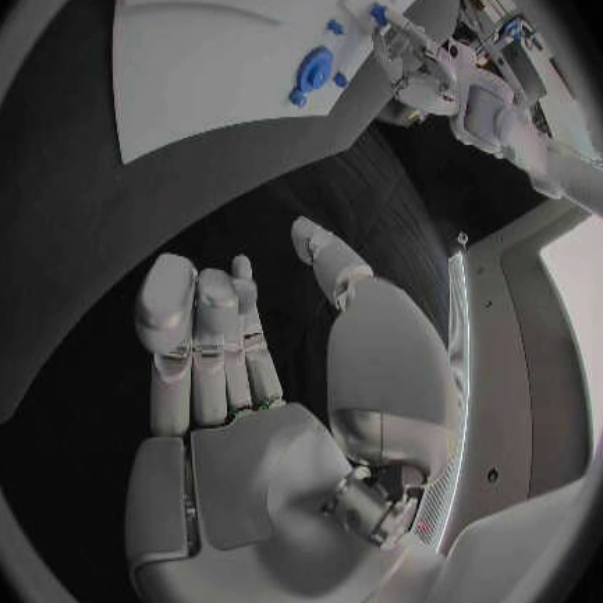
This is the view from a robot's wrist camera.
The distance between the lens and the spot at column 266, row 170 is 36.7 centimetres.
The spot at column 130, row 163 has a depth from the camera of 11.3 centimetres.
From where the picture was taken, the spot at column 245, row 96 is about 16.0 centimetres away.
